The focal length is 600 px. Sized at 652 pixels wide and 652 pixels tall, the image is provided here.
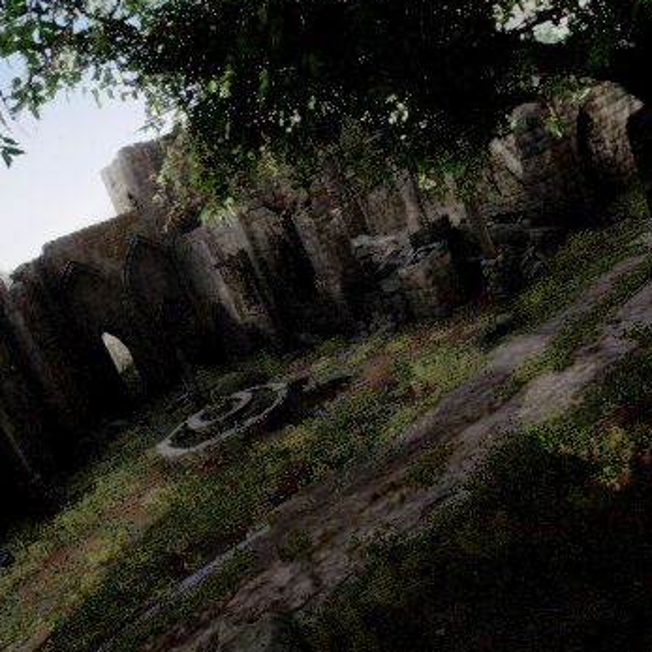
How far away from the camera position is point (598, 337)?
1296 centimetres

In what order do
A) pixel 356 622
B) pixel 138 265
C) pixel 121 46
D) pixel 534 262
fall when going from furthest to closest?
1. pixel 138 265
2. pixel 534 262
3. pixel 356 622
4. pixel 121 46

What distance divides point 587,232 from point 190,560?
17.5 m

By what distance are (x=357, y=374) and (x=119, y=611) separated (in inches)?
352

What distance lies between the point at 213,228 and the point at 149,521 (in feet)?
59.5

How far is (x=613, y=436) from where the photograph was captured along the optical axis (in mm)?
9365

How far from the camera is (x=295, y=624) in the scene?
791 cm

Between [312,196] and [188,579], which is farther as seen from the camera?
[312,196]

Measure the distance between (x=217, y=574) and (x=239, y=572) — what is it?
458 mm

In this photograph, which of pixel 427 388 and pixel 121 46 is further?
pixel 427 388

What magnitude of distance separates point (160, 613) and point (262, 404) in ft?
27.2

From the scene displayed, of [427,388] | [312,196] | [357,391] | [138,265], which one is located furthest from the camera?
[138,265]

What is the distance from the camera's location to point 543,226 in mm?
22235

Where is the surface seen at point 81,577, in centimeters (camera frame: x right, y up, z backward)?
(-527, -539, -1292)

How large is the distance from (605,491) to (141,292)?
29540 mm

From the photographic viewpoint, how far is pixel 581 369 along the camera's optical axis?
11.9 metres

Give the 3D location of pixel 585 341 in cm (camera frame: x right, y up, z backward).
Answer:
(550, -29, -1308)

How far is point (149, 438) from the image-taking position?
72.6 feet

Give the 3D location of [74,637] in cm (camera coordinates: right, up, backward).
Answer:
(-436, -537, -1041)

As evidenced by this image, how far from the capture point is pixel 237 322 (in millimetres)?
31829

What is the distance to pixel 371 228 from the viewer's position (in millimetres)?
42800

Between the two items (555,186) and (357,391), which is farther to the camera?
(555,186)

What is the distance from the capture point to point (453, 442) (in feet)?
37.4
